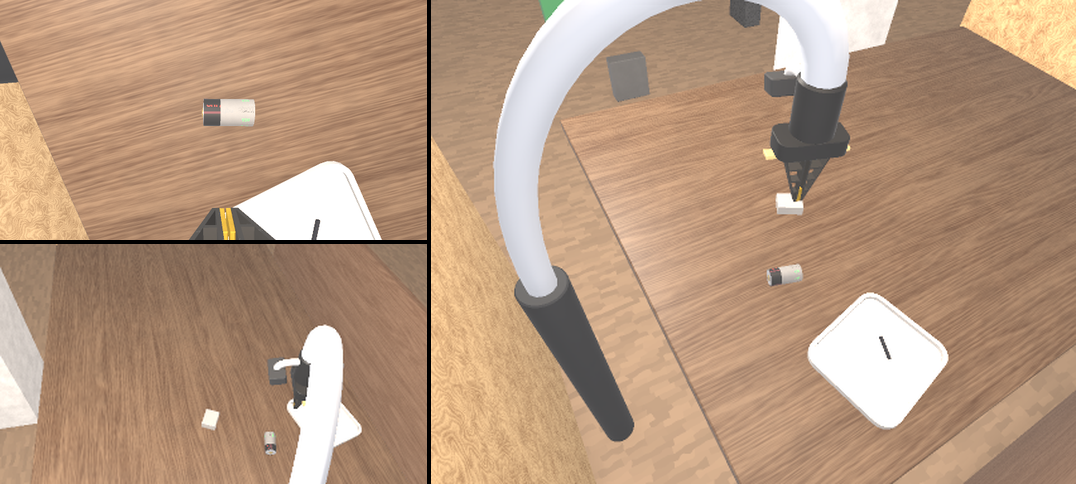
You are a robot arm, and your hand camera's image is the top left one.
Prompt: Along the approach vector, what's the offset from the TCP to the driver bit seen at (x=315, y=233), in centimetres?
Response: Close to 23.1 centimetres.

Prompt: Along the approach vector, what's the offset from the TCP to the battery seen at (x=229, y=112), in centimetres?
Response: Close to 20.4 centimetres.

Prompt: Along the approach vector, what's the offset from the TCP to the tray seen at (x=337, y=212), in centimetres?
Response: Close to 23.7 centimetres.

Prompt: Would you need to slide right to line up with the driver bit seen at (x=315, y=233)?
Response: yes

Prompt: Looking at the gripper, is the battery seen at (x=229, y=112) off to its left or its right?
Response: For the battery seen at (x=229, y=112), it's right.

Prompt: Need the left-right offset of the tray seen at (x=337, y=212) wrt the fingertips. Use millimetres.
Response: That's 178 millimetres right.

